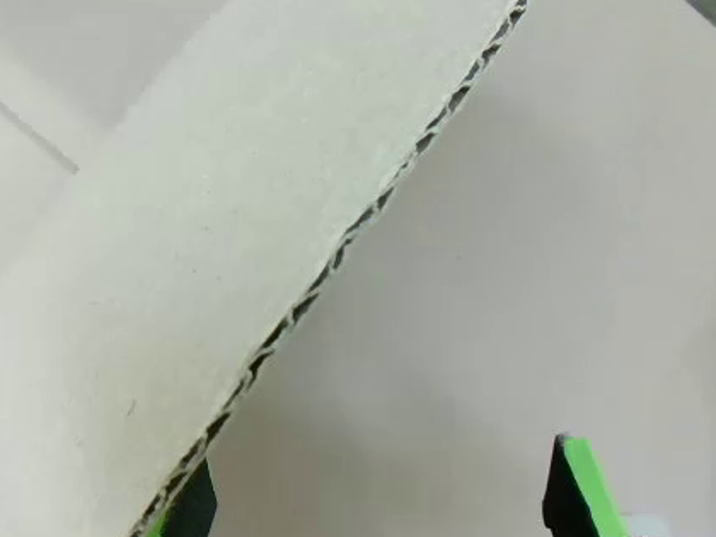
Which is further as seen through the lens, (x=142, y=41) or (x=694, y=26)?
(x=694, y=26)

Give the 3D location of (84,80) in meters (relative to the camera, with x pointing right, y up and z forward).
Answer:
(-0.127, 0.087, 0.260)

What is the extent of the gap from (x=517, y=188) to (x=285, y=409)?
142 millimetres

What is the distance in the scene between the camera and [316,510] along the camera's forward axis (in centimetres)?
24.2

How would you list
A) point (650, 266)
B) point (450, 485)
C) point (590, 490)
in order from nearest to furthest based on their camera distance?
point (590, 490) → point (450, 485) → point (650, 266)

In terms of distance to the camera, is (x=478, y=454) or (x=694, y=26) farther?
(x=694, y=26)

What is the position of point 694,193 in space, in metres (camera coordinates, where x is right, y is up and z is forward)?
(0.175, 0.039, 0.289)

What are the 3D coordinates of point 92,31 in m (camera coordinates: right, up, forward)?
(-0.127, 0.114, 0.265)

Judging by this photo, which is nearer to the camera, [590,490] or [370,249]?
[590,490]

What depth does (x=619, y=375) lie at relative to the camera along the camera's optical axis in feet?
0.878

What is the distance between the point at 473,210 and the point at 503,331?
0.180 feet

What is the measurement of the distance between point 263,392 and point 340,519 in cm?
6.2

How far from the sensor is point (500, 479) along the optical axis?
0.253 meters

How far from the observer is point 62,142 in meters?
0.254

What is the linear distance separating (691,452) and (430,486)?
0.135 m

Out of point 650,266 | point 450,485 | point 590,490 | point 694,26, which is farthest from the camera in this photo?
point 694,26

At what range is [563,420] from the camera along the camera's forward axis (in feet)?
0.856

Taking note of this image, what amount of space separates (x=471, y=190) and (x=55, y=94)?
0.647 feet

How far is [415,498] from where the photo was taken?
9.75 inches

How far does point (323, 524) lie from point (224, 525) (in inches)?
1.61

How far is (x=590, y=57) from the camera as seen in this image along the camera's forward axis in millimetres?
294

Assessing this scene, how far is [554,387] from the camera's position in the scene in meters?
0.263

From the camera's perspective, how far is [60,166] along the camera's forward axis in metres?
0.252
